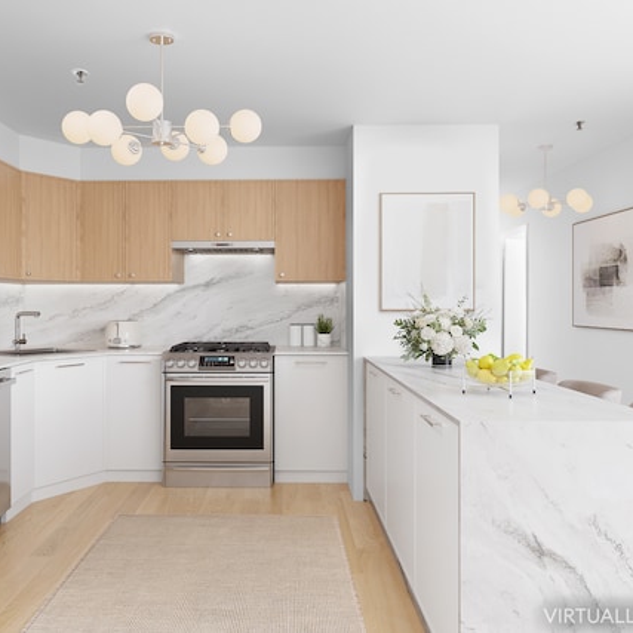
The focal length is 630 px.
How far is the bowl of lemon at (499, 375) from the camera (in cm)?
251.1
